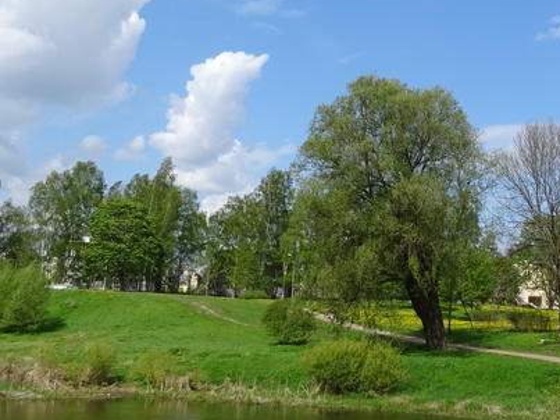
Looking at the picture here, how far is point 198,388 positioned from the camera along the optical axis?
122 ft

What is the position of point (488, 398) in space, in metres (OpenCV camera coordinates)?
(9.36, 8.44, 32.97)

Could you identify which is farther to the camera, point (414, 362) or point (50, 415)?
point (414, 362)

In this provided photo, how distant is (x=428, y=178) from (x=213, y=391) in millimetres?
15429

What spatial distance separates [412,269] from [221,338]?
15.8 m

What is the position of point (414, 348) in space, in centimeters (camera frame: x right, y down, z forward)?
(786, 799, 4297)

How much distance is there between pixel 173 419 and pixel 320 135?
19096 mm

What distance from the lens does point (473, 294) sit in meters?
59.0

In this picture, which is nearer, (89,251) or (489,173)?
(489,173)

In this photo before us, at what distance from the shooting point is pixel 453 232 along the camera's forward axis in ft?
132

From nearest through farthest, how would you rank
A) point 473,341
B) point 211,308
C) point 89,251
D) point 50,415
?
point 50,415 → point 473,341 → point 211,308 → point 89,251

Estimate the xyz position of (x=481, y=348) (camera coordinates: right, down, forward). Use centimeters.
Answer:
(1185, 813, 4301)

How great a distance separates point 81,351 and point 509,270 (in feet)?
89.4

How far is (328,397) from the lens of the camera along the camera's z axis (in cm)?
3474

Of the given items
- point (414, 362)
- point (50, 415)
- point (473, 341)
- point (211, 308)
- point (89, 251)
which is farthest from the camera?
point (89, 251)

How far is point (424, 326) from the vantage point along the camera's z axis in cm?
4320

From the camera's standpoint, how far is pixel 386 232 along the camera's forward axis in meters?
39.5

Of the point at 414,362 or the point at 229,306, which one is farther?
the point at 229,306

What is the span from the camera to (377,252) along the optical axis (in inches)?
1553

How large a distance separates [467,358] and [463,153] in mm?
11416

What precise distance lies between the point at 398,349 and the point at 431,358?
10.6 feet

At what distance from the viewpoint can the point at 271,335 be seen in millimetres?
50780

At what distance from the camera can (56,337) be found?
174 feet
